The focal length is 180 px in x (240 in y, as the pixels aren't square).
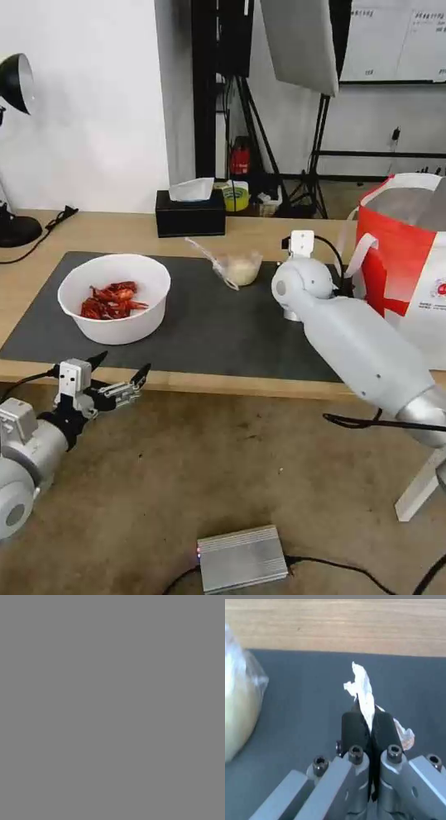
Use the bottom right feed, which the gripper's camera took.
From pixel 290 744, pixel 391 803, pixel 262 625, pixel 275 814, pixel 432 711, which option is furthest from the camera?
pixel 262 625

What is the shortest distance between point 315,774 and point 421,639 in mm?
237

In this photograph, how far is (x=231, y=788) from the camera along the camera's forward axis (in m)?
0.144

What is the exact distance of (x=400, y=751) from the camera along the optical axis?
91 millimetres

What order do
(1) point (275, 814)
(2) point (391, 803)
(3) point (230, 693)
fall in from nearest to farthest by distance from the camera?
(1) point (275, 814) → (2) point (391, 803) → (3) point (230, 693)

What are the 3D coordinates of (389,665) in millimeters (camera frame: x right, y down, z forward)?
(68, -42, 220)

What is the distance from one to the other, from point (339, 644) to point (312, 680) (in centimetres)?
6.5

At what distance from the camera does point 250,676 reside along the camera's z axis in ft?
0.524

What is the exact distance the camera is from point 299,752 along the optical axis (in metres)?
0.161

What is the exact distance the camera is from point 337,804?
0.230ft

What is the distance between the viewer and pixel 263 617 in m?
0.255

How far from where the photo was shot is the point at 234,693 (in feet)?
0.437

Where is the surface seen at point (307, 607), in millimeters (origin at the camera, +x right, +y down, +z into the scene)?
(-42, -117, 270)

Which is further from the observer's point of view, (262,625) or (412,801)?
(262,625)

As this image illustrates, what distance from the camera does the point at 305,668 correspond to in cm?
20.6

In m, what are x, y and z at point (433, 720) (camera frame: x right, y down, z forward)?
(0.109, 0.009, 0.189)

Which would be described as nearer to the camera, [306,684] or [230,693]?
[230,693]

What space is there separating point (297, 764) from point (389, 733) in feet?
0.286

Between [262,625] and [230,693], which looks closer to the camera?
[230,693]

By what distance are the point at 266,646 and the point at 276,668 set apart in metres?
0.042

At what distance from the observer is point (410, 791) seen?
3.10 inches

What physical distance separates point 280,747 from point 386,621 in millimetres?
208

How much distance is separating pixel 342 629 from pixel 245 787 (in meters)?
0.186
